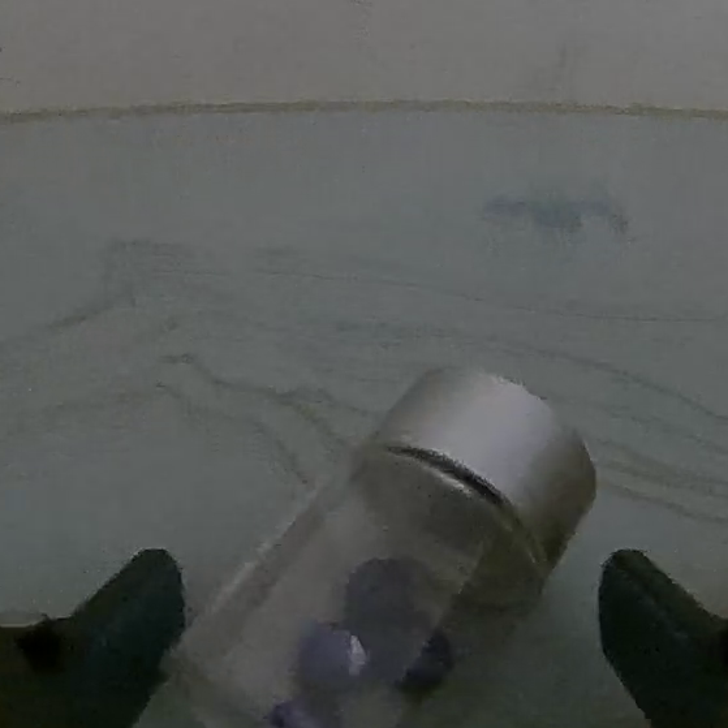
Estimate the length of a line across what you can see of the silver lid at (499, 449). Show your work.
Physical span ≈ 3.4 cm
Edges: (411, 387), (586, 511)
Span in the image = √((586 − 411)² + (511 − 387)²) = 214 px
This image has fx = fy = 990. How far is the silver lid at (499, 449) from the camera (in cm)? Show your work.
Distance = focal length × physical span ÷ span in the image = 990 × 3.4 ÷ 214 = 15.7 cm
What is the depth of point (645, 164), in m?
0.253
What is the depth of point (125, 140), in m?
0.237
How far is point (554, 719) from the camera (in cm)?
16.0
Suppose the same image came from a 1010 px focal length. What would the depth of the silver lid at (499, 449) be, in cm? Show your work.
Distance = focal length × physical span ÷ span in the image = 1010 × 3.4 ÷ 214 = 16.0 cm
